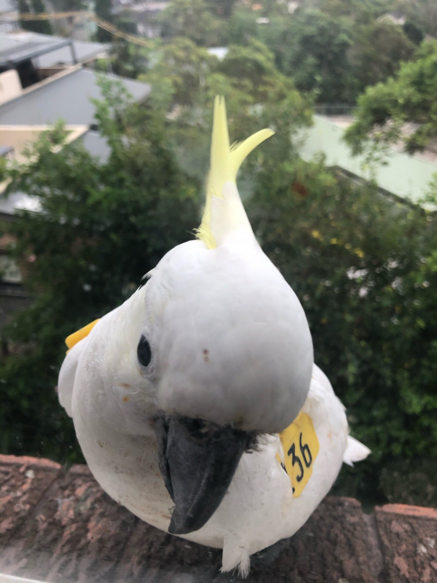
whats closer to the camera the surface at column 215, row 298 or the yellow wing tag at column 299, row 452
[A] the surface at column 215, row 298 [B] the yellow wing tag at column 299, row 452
A
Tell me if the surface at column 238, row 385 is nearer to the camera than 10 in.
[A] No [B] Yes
B
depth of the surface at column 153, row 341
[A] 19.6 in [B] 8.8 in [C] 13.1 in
B
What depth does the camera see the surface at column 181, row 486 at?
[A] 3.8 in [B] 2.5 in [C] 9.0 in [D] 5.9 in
C
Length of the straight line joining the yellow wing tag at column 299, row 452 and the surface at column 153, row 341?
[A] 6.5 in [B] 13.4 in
A
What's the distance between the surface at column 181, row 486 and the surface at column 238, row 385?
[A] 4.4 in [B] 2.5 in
B
